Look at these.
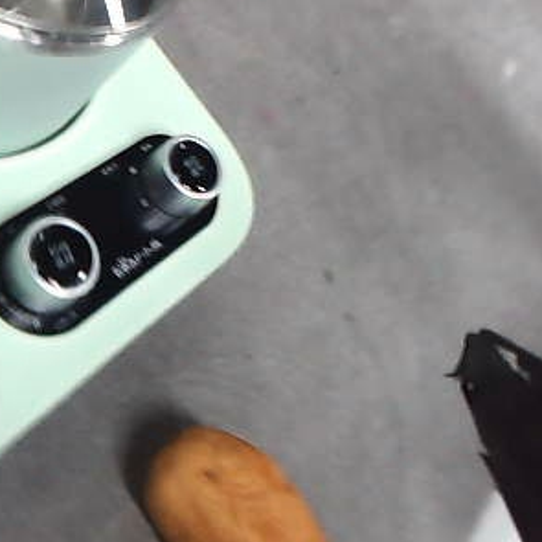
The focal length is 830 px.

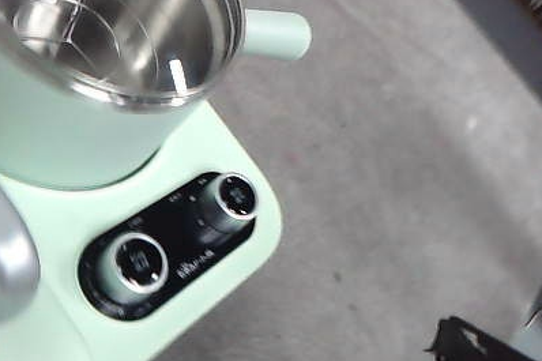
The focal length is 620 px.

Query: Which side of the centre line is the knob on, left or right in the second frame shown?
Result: left
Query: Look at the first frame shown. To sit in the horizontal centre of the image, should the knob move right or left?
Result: right
